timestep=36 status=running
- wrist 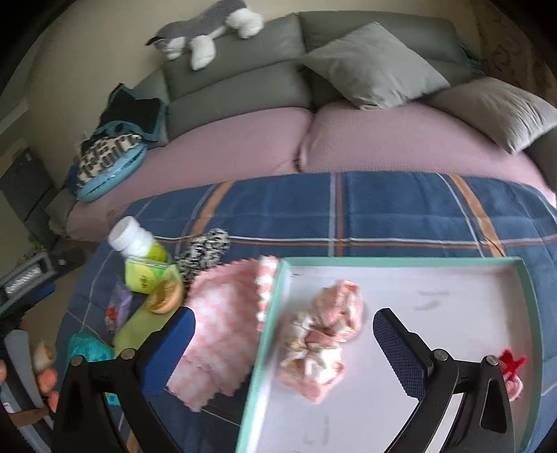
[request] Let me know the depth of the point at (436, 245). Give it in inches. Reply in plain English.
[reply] Its depth is about 8.0 inches.
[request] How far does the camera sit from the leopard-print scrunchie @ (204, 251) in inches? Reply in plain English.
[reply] It's roughly 9.6 inches from the lens.
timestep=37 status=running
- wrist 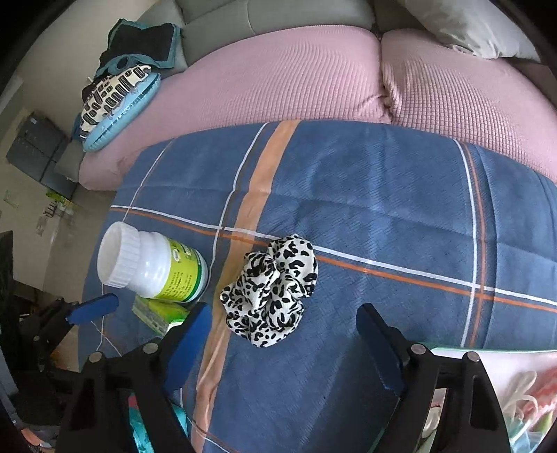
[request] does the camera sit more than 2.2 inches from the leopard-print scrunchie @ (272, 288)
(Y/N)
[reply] Y.
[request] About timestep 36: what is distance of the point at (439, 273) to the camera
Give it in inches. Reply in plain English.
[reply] It's 6.8 inches away.
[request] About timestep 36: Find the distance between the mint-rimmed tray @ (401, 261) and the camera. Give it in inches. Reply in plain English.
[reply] I'd say 7.1 inches.
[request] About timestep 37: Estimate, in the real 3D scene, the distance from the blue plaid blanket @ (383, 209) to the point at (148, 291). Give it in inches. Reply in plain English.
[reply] Best guess: 7.8 inches.
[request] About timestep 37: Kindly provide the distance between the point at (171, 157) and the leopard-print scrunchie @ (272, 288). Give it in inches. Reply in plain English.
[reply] The distance is about 11.1 inches.
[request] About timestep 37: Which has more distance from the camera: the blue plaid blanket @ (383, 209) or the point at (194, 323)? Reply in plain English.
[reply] The blue plaid blanket @ (383, 209) is deeper.
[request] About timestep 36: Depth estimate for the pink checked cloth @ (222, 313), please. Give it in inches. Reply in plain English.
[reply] Somewhere near 8.0 inches.
